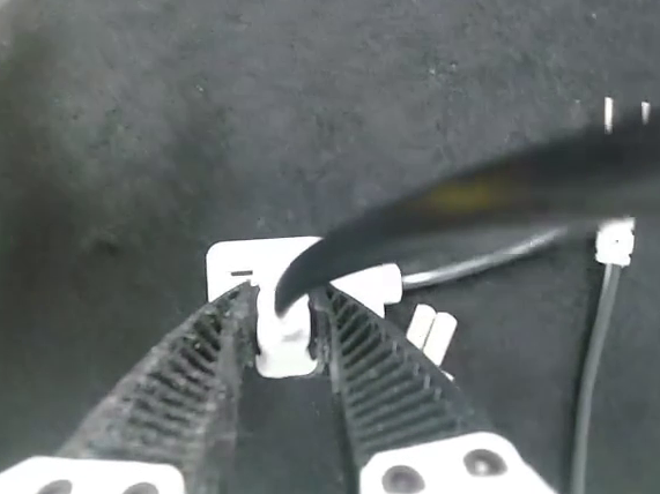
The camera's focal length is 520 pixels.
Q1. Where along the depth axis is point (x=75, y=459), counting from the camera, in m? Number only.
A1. 0.078

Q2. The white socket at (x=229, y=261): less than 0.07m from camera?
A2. Nope.

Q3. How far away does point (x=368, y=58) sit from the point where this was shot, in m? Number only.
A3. 0.170

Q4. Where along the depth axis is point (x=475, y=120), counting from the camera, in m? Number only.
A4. 0.172

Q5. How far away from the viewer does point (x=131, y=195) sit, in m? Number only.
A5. 0.162

